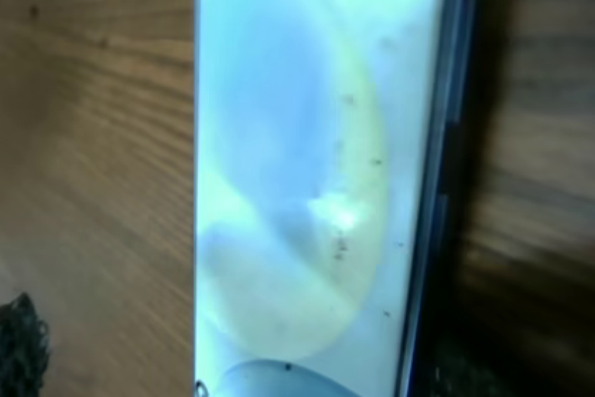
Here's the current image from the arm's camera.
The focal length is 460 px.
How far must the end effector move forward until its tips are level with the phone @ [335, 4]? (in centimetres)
1.9cm.
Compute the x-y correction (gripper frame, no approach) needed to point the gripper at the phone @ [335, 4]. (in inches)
Right 0.7in / up 2.4in.
